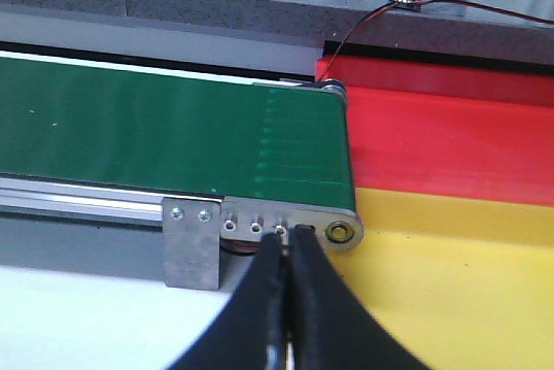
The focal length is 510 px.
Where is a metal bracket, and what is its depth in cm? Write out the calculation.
Pixel: (191, 219)
Edge pixels: (164, 242), (218, 244)
Apparent size = √((218 − 164)² + (244 − 242)²) = 54 px
True size ≈ 3.2 cm
Distance = focal length × true size / apparent size = 510 × 3.2 / 54 = 30.2 cm
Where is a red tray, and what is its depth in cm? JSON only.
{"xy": [436, 129], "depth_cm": 51.9}
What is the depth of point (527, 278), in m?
0.35
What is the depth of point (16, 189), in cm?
28.9
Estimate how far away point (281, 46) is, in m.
0.58
